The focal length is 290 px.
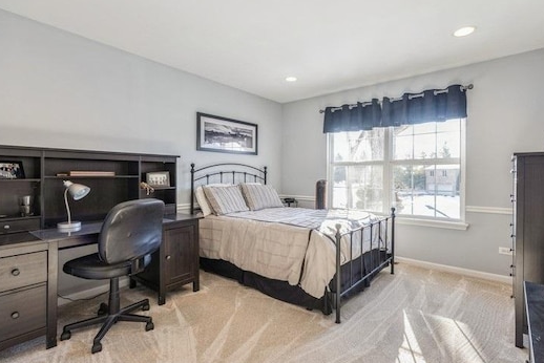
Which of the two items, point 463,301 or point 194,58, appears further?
point 194,58

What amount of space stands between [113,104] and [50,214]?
120 cm

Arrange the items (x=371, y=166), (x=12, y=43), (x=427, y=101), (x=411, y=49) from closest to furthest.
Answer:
(x=12, y=43)
(x=411, y=49)
(x=427, y=101)
(x=371, y=166)

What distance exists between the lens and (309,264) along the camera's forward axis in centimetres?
245

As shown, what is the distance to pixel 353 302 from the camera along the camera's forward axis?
268 centimetres

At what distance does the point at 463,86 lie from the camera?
129 inches

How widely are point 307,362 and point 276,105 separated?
13.2 ft

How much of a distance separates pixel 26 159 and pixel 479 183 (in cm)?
450

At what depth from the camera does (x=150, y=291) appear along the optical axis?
119 inches

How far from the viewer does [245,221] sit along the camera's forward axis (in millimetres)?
3061

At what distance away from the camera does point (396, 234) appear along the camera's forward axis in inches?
152

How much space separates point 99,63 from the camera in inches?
114

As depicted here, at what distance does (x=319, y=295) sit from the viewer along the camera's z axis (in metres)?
2.37

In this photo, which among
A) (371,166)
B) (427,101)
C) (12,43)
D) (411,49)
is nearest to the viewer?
(12,43)

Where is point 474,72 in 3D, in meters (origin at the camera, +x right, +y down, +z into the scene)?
(2.33, -1.25, 3.22)

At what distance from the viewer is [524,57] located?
293cm

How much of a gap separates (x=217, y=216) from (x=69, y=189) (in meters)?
1.49

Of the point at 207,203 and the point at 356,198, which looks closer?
the point at 207,203

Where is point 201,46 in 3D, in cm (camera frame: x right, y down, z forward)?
(-72, -138, 293)

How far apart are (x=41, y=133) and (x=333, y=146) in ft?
11.8

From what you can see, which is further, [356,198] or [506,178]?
[356,198]

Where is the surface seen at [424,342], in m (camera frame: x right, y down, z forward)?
(1.10, 1.16, 2.04)

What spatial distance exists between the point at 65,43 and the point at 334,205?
3792 mm
